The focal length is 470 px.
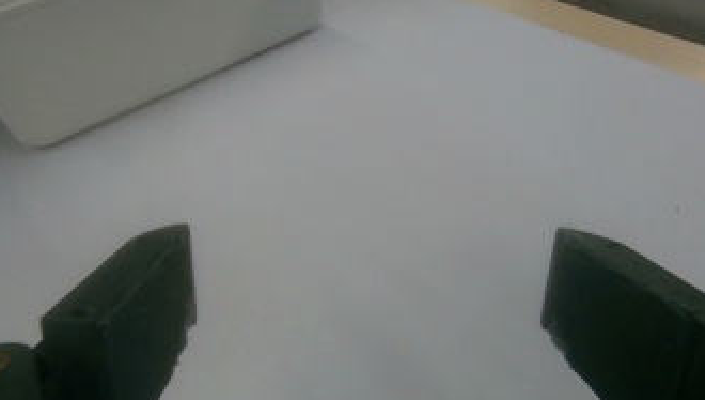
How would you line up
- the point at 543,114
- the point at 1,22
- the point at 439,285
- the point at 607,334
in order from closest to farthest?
the point at 607,334 < the point at 439,285 < the point at 1,22 < the point at 543,114

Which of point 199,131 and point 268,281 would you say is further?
point 199,131

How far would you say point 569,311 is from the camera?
9.0 cm

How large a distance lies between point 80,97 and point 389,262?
0.24 m

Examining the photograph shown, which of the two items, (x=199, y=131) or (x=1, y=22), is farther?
(x=199, y=131)

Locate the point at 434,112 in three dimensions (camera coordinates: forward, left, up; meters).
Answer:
(0.327, -0.056, 0.060)

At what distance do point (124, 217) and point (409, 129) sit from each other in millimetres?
188

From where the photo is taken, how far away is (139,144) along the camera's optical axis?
31.4 cm

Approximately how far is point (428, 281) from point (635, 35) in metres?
0.35

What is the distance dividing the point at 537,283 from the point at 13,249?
0.934 ft

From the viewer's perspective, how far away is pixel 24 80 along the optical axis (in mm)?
280

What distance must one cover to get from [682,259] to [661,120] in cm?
11.8

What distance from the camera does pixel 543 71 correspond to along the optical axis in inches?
14.10

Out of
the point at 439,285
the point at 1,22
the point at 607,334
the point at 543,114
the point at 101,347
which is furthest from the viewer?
the point at 543,114

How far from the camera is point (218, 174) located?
29.0 cm

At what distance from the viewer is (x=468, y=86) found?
1.138 feet

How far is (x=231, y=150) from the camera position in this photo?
306mm

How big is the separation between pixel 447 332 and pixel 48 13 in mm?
288

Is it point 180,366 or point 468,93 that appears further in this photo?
point 468,93

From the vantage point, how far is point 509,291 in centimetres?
22.6

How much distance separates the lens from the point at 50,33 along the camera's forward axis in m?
0.28

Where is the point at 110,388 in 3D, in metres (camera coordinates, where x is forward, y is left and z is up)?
(0.061, 0.034, -0.026)

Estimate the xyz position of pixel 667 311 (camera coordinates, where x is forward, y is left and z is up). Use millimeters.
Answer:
(70, -46, -16)
